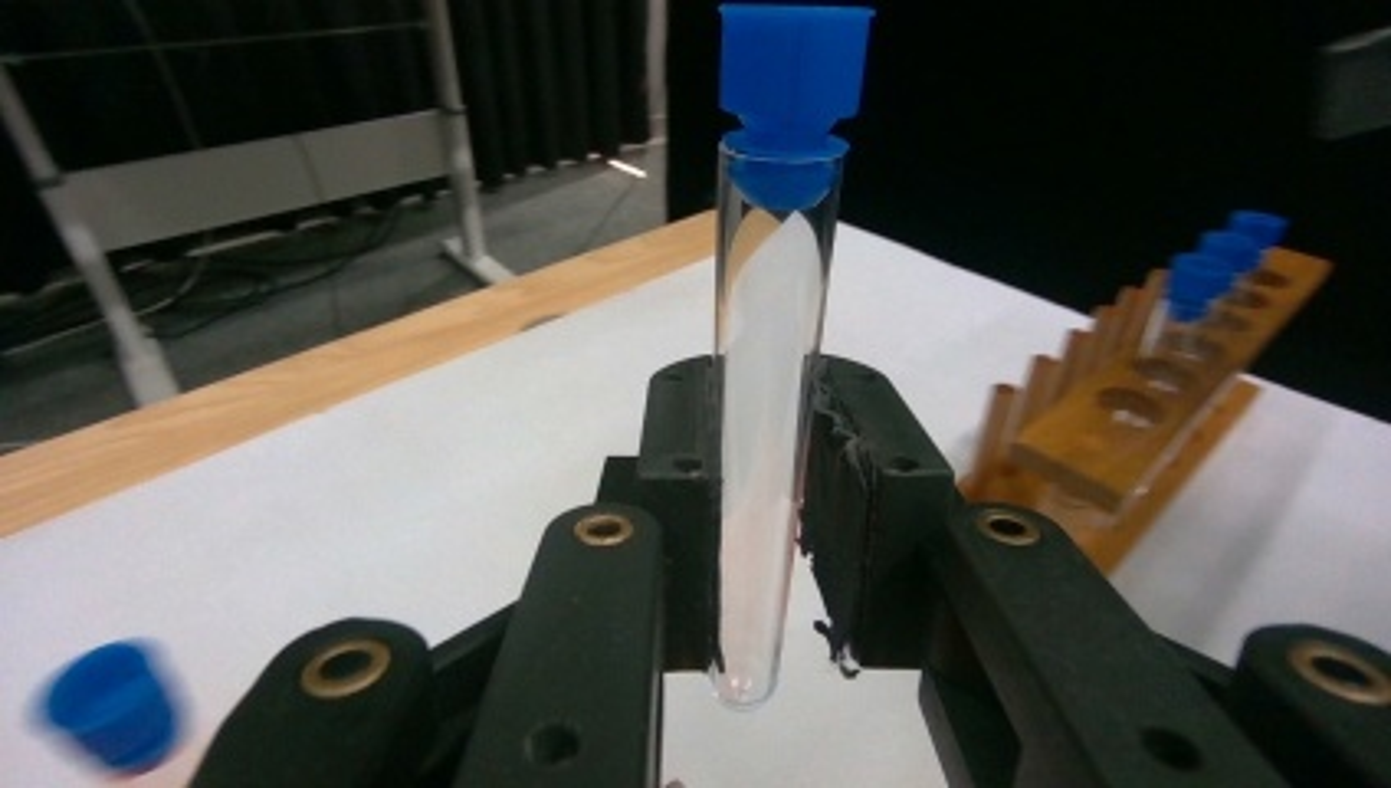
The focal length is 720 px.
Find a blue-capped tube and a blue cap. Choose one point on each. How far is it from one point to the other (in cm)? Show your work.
Blue-capped tube: at (795, 47), depth ≈ 6.2 cm
Blue cap: at (109, 707), depth ≈ 11.3 cm
Offset in the image plane ≈ 13.0 cm
Depth offset = 11.3 - 6.2 = 5.1 cm
Total distance = √(offset in the image plane² + depth offset²) = √(13.0² + 5.1²) = 14.0 cm
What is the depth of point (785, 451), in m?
0.083
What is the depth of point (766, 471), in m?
0.083
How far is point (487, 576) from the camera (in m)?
0.279
